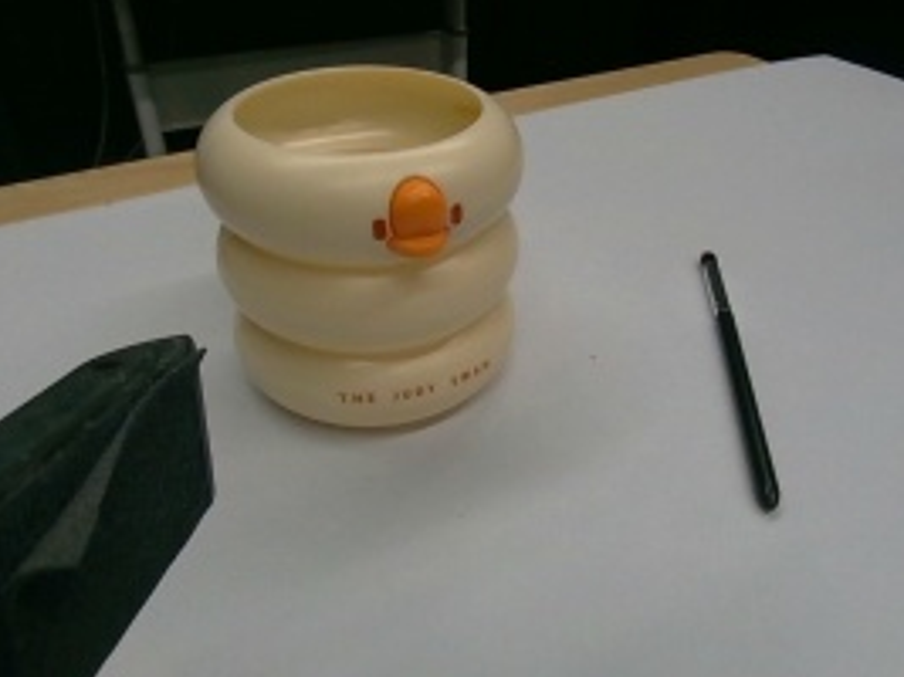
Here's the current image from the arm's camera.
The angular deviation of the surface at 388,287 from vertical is 15°.
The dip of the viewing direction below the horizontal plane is 37°.
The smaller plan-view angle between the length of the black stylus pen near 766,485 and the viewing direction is 8°.
